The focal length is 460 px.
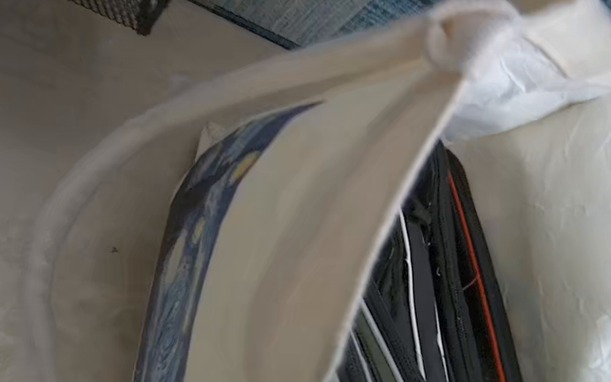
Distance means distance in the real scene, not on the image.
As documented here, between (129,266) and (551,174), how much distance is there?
0.977 ft

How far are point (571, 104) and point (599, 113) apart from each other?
16 millimetres

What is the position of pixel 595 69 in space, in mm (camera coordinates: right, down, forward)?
(157, -62, 262)

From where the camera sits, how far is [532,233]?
308mm

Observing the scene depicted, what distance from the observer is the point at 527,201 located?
311 millimetres

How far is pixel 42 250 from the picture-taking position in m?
0.305

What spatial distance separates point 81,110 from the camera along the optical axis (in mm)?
353

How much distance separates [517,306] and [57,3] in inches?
16.01

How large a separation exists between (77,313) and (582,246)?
0.328 m

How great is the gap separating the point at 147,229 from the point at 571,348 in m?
0.300

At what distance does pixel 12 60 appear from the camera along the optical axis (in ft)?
1.092

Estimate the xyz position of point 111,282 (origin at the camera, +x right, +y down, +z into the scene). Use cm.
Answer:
(-14.3, 6.3, 33.2)

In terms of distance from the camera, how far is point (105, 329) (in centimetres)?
32.0

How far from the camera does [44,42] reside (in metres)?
0.351

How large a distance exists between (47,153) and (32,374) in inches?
5.59

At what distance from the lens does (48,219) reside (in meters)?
0.308

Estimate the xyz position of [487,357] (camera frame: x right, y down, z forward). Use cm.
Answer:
(11.2, 9.7, 29.2)

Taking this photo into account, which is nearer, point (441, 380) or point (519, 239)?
point (441, 380)

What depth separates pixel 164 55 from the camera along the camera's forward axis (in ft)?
1.353
